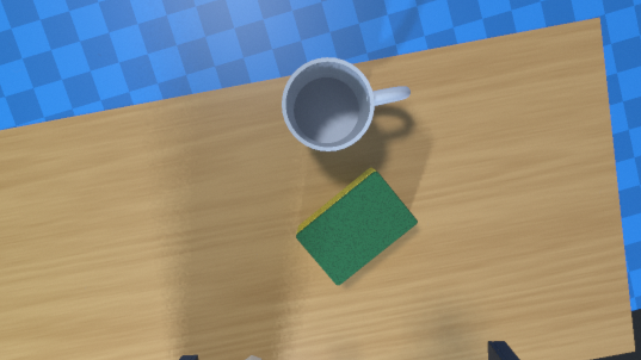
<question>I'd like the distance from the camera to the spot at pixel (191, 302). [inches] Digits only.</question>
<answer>17.0</answer>
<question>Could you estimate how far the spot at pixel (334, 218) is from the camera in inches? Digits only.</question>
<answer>15.0</answer>
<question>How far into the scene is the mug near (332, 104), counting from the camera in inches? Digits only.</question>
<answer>15.9</answer>
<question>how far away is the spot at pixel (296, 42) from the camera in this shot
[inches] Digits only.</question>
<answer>15.8</answer>
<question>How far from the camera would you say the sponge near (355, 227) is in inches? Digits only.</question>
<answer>15.0</answer>
